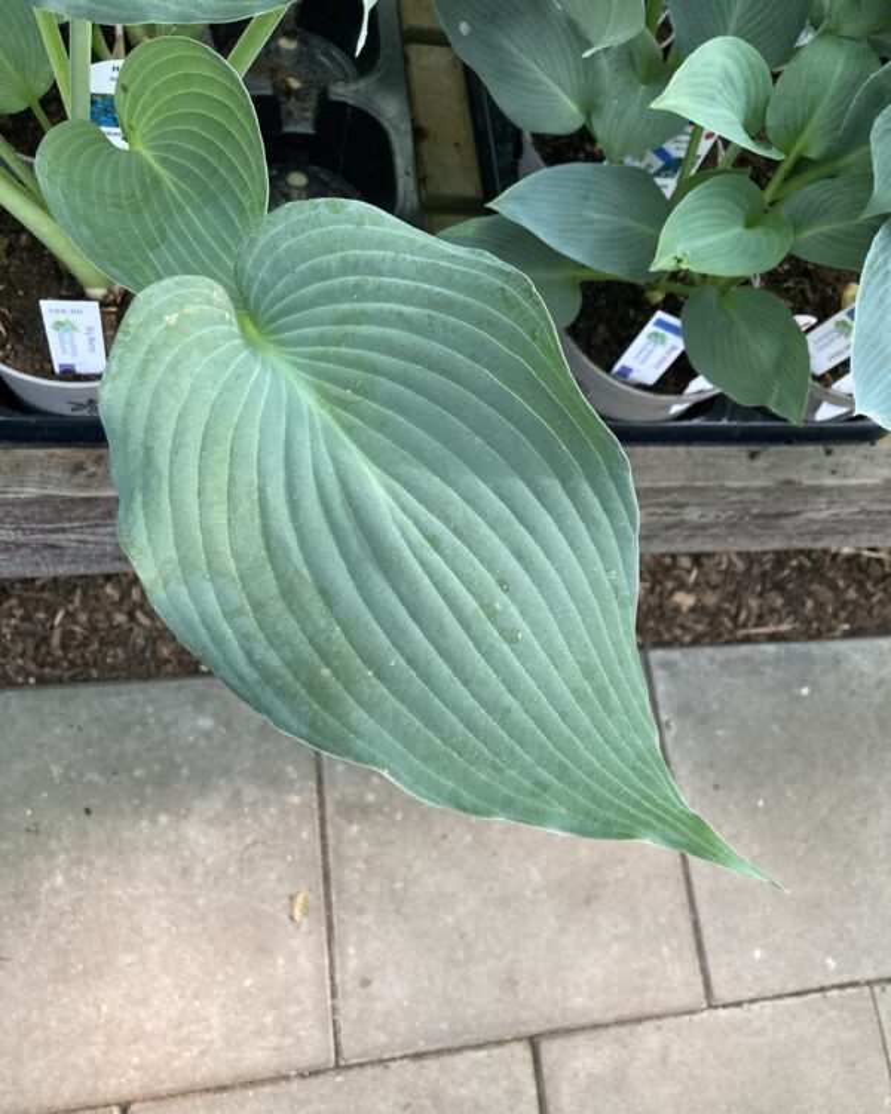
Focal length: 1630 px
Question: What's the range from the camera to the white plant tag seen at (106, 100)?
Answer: 4.5 ft.

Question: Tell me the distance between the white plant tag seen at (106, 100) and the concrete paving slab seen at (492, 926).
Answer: 3.0 ft.

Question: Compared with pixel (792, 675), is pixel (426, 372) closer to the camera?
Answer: Yes.

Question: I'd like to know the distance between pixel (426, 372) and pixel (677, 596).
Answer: 2.7 ft.

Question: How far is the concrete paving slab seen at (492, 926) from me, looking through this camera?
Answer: 5.6 ft.

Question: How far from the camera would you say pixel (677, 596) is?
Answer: 6.1 ft.

